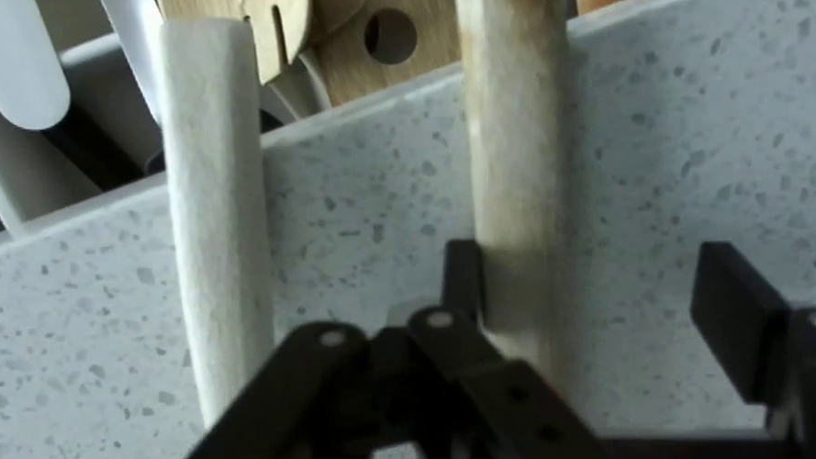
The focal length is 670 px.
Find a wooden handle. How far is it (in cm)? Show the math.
Position in the image: (208, 54)
Edge pixels: (173, 224), (265, 218)
Apparent span = √((265 − 173)² + (224 − 218)²) = 92 px
True span ≈ 1.9 cm
Depth = focal length × true span / apparent span = 670 × 1.9 / 92 = 13.8 cm
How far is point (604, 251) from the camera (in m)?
0.170
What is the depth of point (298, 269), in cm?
16.3
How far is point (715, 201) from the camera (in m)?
0.169
